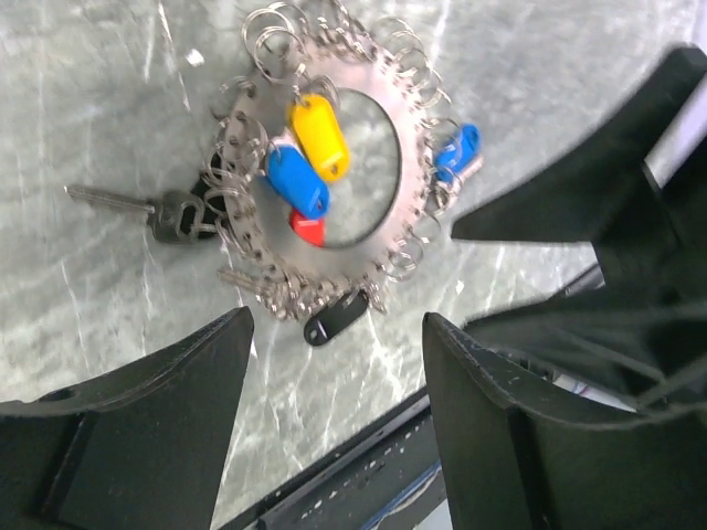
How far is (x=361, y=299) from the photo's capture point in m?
0.278

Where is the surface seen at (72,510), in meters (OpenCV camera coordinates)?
(-0.041, 0.035, 0.062)

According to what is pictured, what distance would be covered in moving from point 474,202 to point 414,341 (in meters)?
0.114

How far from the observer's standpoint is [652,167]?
7.44 inches

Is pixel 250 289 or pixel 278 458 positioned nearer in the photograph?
pixel 250 289

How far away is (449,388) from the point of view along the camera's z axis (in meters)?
0.110

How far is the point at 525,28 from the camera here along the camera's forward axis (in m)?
0.303

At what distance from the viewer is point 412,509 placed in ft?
1.265

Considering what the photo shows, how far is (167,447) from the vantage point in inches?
3.38

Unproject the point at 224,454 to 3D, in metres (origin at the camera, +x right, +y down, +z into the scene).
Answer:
(-0.037, 0.054, 0.125)

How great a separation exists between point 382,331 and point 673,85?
8.10 inches

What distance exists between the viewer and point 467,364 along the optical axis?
97 millimetres

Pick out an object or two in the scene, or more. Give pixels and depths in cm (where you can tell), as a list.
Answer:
- red tag (310, 230): 23.7 cm
- blue tag (296, 180): 21.3 cm
- desk (99, 99): 16.4 cm
- keyring (411, 177)
- yellow tag (320, 135): 21.7 cm
- black tag (335, 317): 26.6 cm

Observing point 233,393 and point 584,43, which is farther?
point 584,43

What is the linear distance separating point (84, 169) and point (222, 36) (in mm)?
80

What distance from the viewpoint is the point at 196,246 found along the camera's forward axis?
20.4 centimetres

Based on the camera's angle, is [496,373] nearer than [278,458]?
Yes

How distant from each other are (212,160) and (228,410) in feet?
0.385
